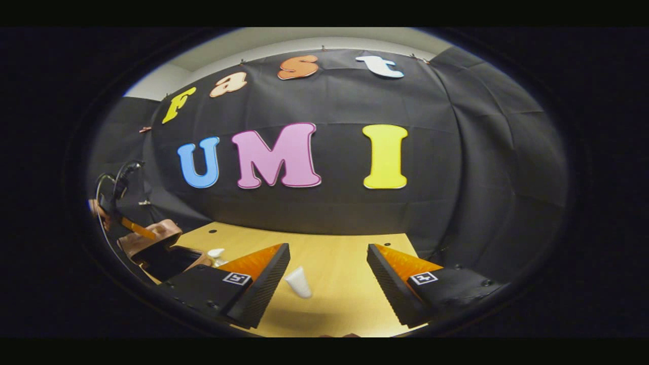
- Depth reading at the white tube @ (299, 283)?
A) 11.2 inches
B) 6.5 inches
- A) 11.2 inches
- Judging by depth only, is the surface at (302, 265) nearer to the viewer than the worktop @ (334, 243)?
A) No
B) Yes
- B) Yes
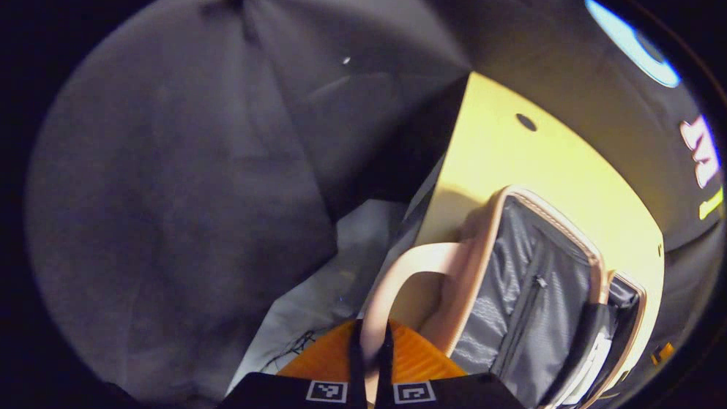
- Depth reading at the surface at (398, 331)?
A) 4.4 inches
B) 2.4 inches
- A) 4.4 inches
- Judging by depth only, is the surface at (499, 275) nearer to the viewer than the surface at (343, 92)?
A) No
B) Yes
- B) Yes
